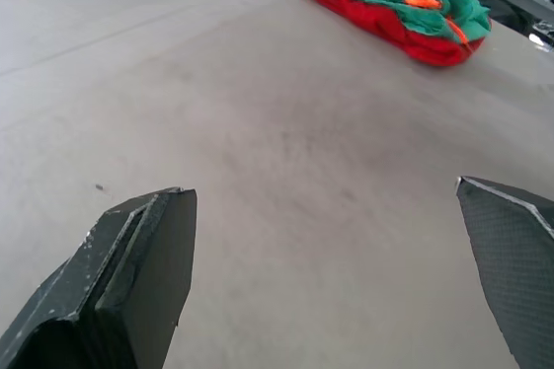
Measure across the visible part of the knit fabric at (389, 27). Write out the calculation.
Real size ~ 16.7 cm
Edge pixels: (317, 1), (468, 56)
Size in pixels = sqrt((468 - 317)**2 + (56 - 1)**2) = 161 px
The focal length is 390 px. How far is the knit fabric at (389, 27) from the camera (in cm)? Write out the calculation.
Distance = focal length * real size / size in pixels = 390 * 16.7 / 161 = 40.5 cm
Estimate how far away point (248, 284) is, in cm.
16.6
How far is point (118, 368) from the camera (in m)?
0.060
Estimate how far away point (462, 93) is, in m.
0.387
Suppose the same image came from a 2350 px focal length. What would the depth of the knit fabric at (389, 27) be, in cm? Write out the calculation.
Distance = focal length * real size / size in pixels = 2350 * 16.7 / 161 = 243.8 cm
